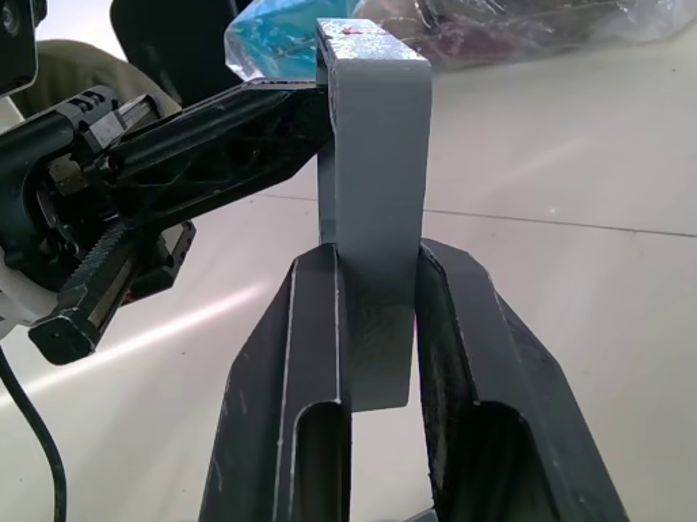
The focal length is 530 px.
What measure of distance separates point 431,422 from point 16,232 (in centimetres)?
12.6

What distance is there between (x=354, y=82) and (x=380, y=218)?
23 millimetres

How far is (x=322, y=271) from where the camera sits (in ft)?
0.288

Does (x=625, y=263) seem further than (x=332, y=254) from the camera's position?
Yes

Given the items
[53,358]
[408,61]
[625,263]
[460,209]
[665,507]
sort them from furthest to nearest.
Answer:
[460,209], [625,263], [665,507], [53,358], [408,61]

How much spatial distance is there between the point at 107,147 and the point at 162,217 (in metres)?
0.025

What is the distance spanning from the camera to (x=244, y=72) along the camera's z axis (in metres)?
0.616

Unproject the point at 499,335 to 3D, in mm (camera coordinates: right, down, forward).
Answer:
(20, 10, 70)

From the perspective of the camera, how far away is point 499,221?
32.4 cm

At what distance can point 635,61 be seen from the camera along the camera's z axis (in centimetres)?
35.3

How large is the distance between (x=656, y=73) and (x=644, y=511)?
26.7cm

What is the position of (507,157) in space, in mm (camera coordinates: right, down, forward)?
(108, -70, 361)

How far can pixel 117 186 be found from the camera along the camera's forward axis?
0.445ft

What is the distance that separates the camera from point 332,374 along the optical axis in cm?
6.4

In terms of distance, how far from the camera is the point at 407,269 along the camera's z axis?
0.094 m

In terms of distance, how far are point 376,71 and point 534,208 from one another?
9.96 inches

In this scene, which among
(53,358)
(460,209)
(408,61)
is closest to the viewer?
(408,61)

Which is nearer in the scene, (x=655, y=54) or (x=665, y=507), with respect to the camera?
(x=665, y=507)

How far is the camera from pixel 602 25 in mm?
379

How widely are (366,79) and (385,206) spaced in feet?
0.069

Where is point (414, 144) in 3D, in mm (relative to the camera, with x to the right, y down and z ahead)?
(11, -19, 87)

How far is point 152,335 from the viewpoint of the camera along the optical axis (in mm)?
419

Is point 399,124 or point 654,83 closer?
point 399,124
